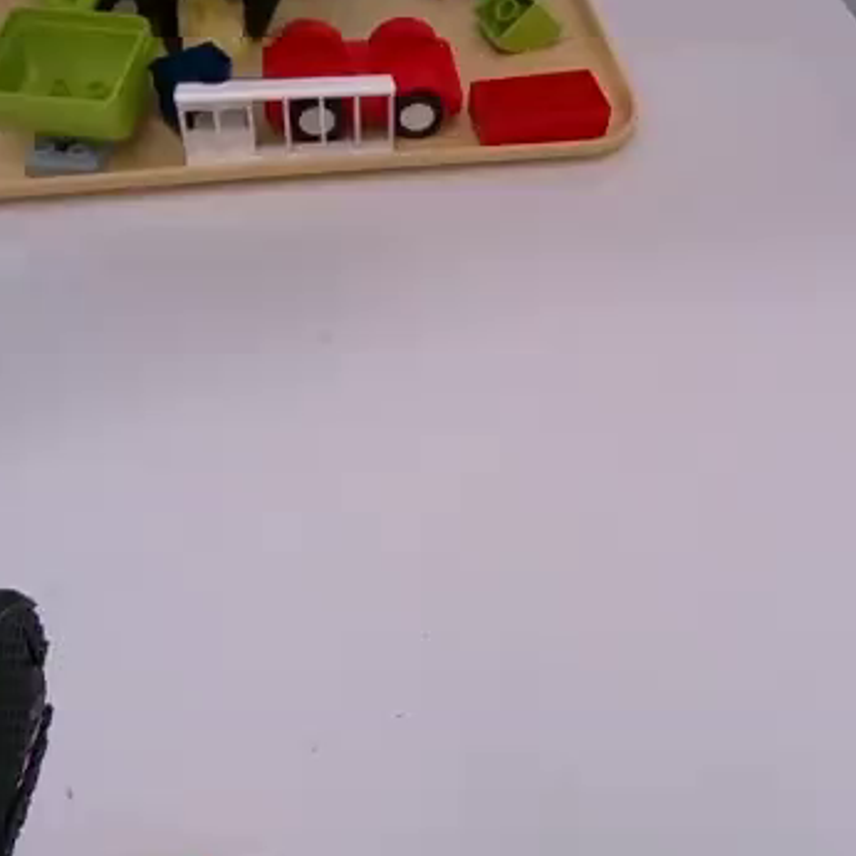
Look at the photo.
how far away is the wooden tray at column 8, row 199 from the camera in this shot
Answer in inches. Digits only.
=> 16.9
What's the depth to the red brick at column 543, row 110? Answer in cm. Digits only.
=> 47.4
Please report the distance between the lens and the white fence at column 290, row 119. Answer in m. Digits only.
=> 0.446
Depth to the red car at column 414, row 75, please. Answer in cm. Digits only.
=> 46.6
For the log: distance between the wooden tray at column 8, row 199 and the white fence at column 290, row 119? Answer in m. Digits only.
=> 0.130
